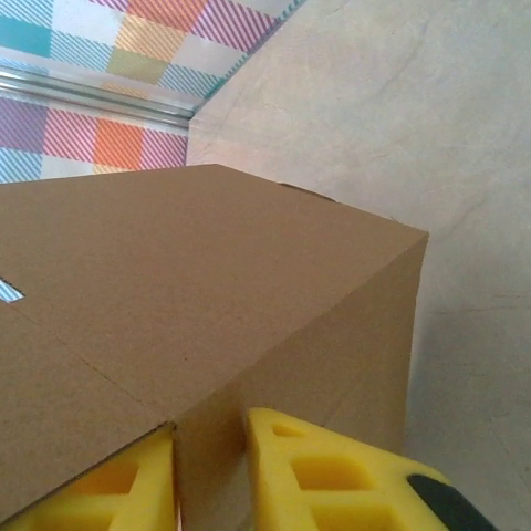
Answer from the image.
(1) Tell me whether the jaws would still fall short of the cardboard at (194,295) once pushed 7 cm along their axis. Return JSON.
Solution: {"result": false}
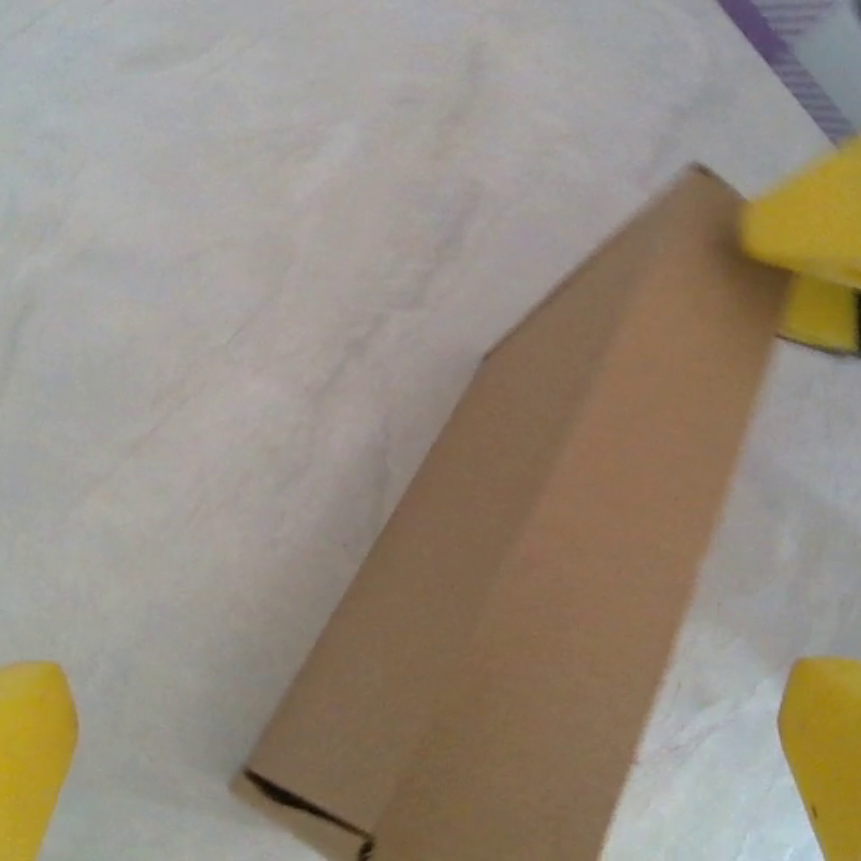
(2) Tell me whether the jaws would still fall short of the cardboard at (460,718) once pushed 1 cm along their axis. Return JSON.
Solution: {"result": true}
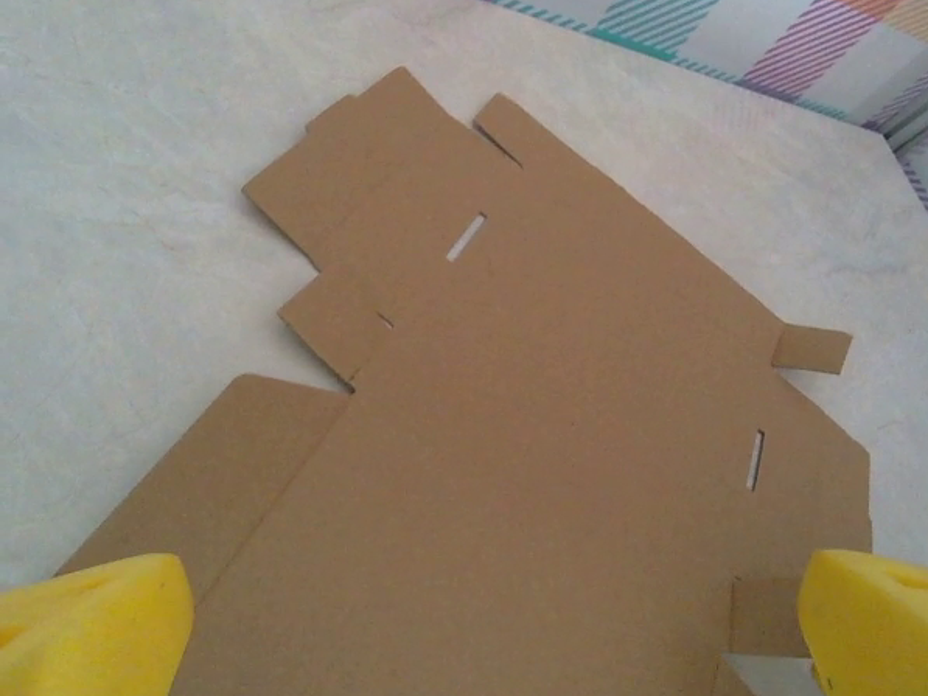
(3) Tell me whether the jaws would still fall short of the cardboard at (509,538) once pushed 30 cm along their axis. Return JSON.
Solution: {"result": false}
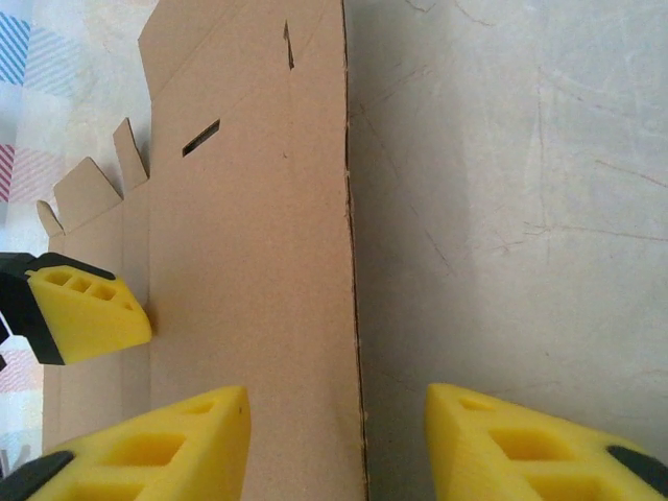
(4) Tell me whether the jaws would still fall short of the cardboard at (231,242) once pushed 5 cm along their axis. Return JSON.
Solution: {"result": true}
